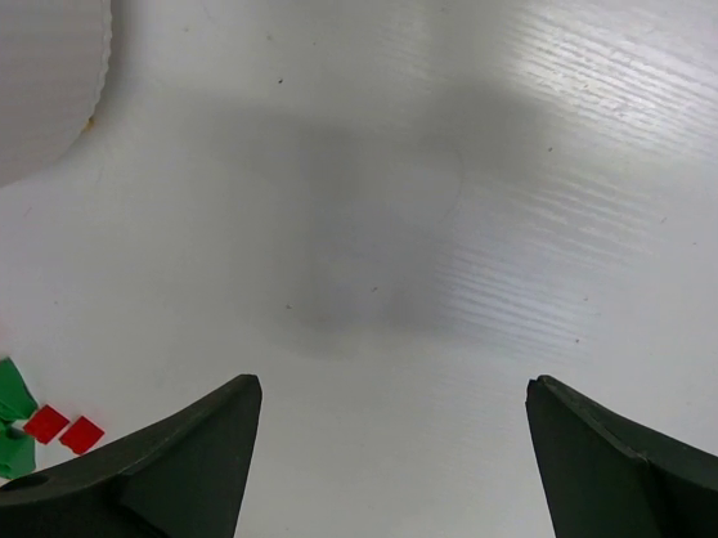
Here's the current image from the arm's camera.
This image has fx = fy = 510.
The green brick @ (x=4, y=394) is positioned to the gripper's left.
The distance separating the red lego brick @ (x=48, y=422) from the fingertips is 237 millimeters.
The depth at the green brick @ (x=4, y=394) is 264 millimeters.
